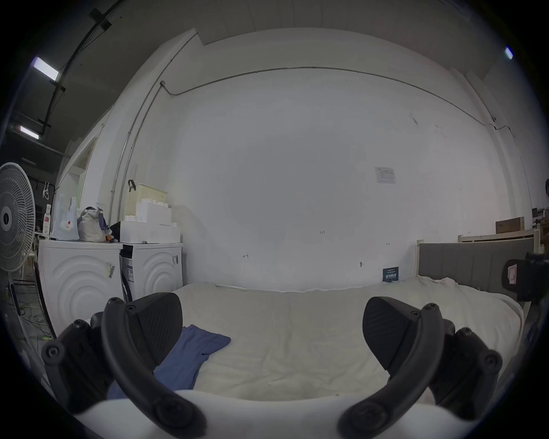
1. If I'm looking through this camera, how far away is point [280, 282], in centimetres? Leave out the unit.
128.1
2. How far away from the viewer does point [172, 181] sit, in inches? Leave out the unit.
61.4
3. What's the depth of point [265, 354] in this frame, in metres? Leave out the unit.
0.418
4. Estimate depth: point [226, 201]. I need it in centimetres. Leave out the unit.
143.7
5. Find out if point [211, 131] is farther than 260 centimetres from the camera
no
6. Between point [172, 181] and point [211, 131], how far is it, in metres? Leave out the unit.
0.709
